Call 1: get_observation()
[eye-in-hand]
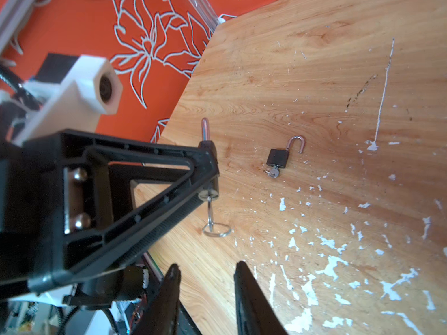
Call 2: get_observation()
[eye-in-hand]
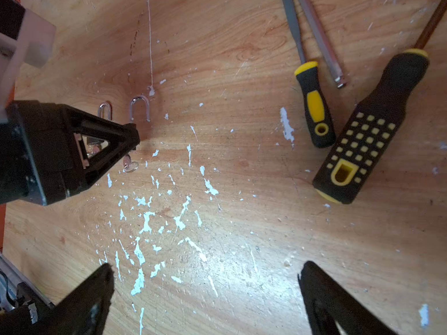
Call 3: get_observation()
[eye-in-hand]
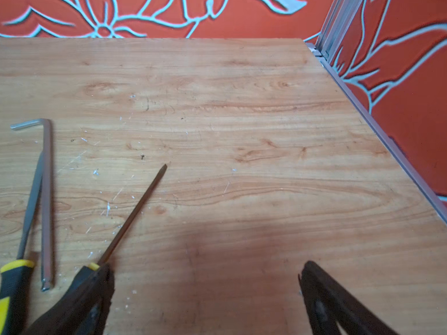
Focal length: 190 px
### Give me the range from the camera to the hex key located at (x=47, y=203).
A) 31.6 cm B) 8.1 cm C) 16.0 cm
C

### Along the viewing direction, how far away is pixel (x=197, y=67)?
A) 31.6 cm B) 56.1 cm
A

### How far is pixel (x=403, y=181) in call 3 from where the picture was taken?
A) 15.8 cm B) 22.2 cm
B

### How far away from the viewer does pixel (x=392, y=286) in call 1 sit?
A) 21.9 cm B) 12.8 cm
A

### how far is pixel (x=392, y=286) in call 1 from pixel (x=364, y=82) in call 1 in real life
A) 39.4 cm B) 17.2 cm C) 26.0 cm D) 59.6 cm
C

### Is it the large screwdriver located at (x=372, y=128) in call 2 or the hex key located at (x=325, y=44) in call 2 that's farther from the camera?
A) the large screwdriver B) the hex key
B

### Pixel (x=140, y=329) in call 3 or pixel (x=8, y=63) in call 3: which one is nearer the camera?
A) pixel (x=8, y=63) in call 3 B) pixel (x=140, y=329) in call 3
B

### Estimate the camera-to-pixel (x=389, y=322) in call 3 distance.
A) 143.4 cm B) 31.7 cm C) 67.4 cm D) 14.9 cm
D

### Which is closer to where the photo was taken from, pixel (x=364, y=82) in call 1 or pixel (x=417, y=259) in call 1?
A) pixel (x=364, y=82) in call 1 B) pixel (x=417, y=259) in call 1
B

